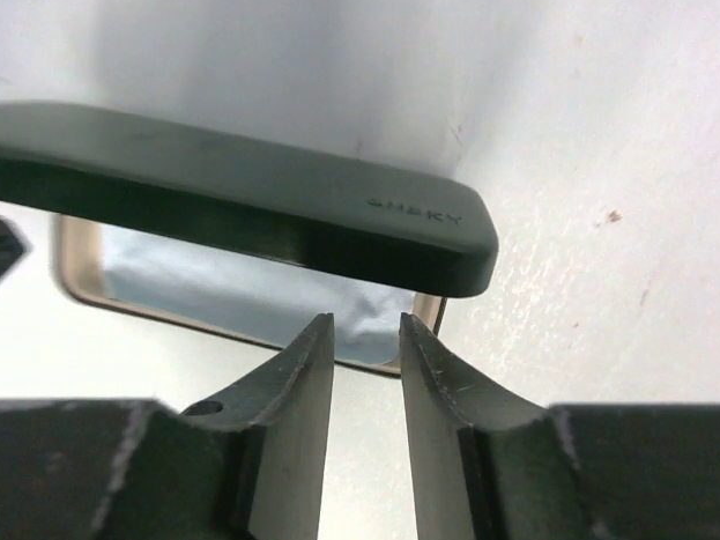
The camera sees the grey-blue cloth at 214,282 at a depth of 20 cm.
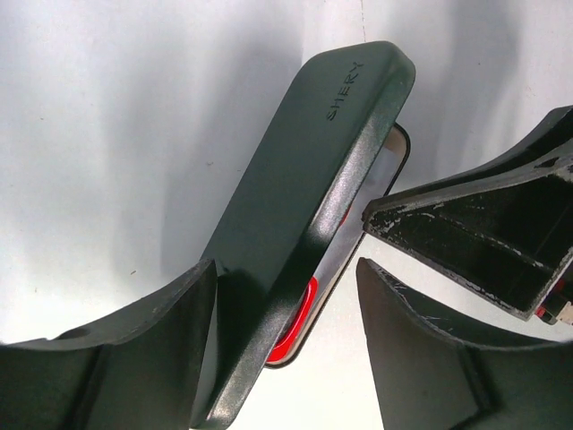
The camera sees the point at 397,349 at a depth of 9 cm.
